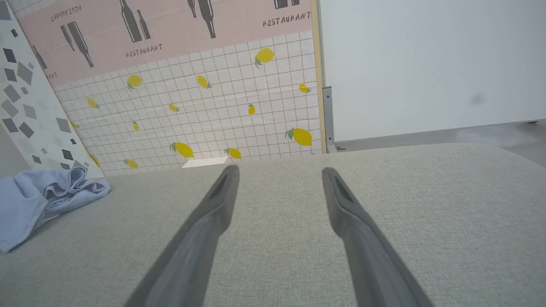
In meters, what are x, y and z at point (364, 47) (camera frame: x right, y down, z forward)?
(0.399, -0.466, 0.919)

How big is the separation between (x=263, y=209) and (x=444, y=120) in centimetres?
113.9

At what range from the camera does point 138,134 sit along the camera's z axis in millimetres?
1042

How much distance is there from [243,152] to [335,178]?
0.938 meters

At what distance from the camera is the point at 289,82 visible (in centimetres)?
84.7

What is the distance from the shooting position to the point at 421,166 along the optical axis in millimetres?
342

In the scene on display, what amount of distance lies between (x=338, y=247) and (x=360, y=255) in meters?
0.179

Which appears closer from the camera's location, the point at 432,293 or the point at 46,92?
the point at 432,293

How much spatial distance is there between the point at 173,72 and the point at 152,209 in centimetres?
72.3

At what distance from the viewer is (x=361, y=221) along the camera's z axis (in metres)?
0.076

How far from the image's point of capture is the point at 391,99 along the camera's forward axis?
1004mm

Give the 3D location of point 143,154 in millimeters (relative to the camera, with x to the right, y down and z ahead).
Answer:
(-687, 13, 1098)

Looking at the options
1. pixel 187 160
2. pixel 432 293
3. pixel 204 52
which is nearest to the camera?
pixel 432 293

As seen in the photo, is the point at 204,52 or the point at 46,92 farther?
the point at 46,92

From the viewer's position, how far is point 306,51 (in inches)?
31.16

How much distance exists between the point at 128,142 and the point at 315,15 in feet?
3.459

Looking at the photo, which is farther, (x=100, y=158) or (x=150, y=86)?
(x=100, y=158)

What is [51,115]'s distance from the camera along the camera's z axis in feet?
3.427

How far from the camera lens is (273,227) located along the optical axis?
0.268m

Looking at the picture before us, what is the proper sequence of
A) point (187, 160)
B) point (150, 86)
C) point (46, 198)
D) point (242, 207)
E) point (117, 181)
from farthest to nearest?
1. point (187, 160)
2. point (150, 86)
3. point (117, 181)
4. point (46, 198)
5. point (242, 207)

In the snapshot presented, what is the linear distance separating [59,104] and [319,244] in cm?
141.5

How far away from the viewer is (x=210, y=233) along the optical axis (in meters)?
0.075

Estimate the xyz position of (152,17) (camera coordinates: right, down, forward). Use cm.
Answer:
(-47.1, -52.5, 79.2)
